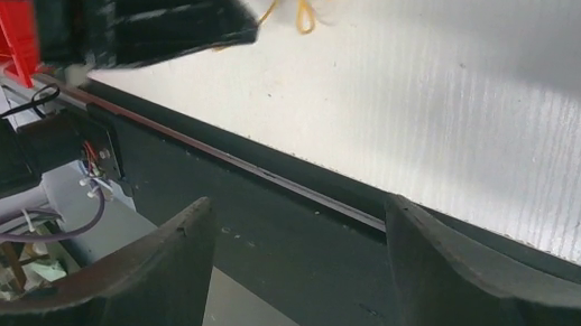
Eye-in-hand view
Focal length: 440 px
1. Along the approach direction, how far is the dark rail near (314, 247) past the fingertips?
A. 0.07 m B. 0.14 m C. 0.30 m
A. 0.07 m
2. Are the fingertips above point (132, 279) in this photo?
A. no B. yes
B. yes
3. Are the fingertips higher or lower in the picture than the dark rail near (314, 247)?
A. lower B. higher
B. higher
